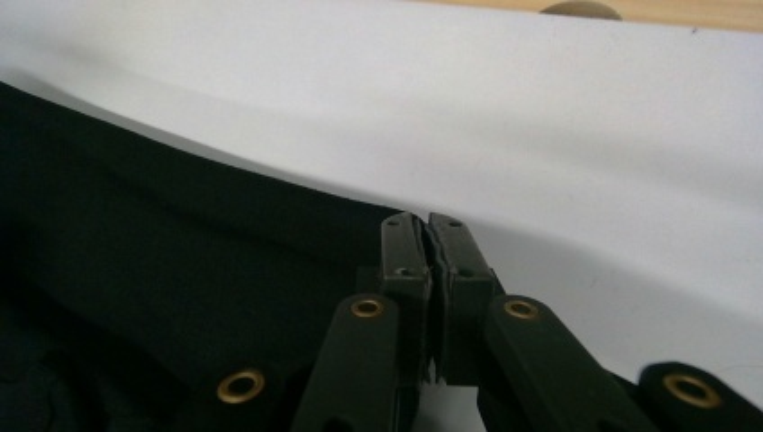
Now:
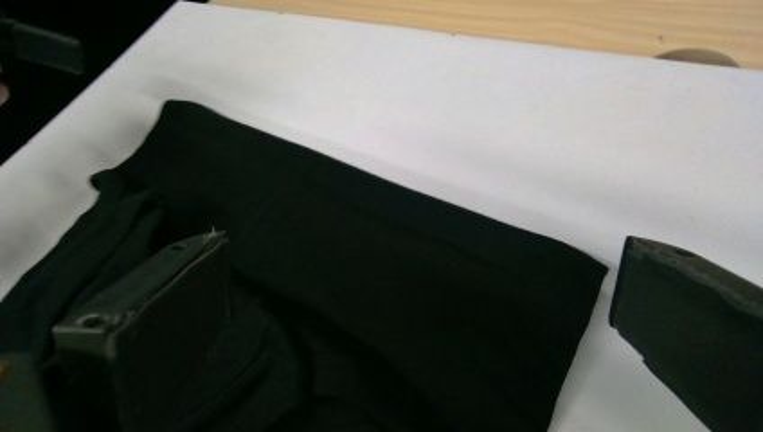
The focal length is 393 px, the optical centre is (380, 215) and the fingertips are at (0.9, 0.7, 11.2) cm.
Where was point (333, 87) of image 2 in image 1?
[190, 64]
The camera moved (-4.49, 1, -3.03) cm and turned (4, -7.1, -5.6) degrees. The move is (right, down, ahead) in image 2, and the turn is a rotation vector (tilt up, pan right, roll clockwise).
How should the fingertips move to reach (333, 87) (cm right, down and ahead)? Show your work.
Match in image 1: (190, 64)
Lens distortion: small
Corrected for the turn = (190, 64) rotated by (-4, 7.1, 5.6) degrees = (264, 87)
Parallax in x = 264 − 333 = -69 px
Pixels from centre = 264 − 380 = -116 px
Depth = (focal length × move right − pixels from centre × move ahead) ÷ parallax = (393 × (-4.49) − (-116) × (-3.03)) ÷ (-69) = (-1764.57 − 351.48) ÷ (-69) = -2116.05 ÷ (-69) = 30.7 cm
Right of the camera = (x − centre x) × depth ÷ focal length = (333 − 380) × 30.7 ÷ 393 = -3.7 cm
Down from the camera = (y − centre y) × depth ÷ focal length = (87 − 215) × 30.7 ÷ 393 = -10.0 cm
Offset = (right, down, depth) − fingertips = (-3.7, -10.0, 30.7) − (0.9, 0.7, 11.2) = (-4.6, -10.7, 19.5) cm
Would closing now pinch that exact spot? no
